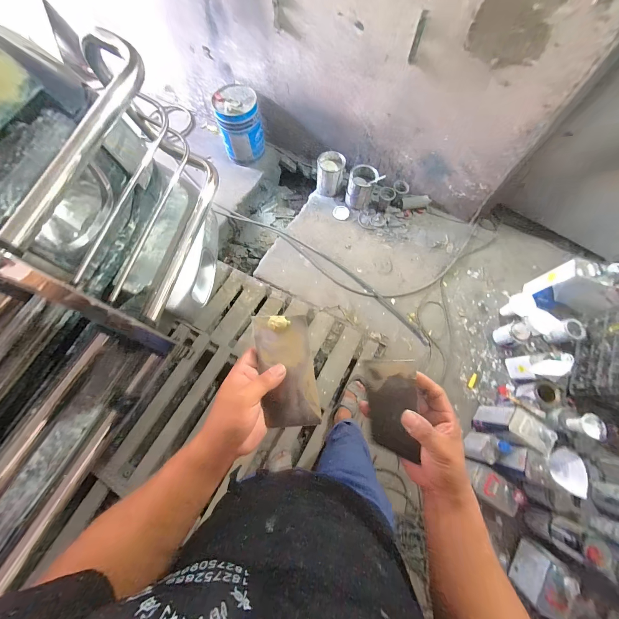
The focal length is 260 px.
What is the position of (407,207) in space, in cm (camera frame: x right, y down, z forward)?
(62.2, -64.9, 166.5)

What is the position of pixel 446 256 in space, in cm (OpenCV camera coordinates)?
(81.6, -31.4, 156.0)

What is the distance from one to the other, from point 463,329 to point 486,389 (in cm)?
31.6

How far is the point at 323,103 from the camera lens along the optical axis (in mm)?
1471

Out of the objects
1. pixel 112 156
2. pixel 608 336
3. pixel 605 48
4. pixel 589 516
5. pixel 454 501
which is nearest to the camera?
pixel 454 501

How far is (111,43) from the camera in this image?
0.527 metres

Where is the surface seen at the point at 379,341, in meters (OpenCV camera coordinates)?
(0.369, 0.168, 1.374)

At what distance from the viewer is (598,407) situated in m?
1.248

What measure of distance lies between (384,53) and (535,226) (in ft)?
4.452

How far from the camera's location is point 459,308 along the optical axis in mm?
1443

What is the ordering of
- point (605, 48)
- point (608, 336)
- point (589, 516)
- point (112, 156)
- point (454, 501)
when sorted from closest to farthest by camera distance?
1. point (454, 501)
2. point (112, 156)
3. point (605, 48)
4. point (589, 516)
5. point (608, 336)

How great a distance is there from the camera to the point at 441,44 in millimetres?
1059

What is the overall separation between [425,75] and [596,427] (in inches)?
65.75

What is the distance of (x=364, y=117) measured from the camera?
4.691 ft

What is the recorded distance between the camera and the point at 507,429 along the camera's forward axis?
105.5 cm

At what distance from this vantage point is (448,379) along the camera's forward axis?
1.347 meters

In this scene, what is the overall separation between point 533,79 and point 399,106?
535 mm

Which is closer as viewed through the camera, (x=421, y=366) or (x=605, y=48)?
(x=605, y=48)

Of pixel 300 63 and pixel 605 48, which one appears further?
pixel 300 63

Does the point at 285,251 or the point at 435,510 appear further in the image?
the point at 285,251

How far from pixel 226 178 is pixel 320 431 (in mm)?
1685

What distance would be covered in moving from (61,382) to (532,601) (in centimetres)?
170.4

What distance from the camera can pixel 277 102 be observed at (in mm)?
1625
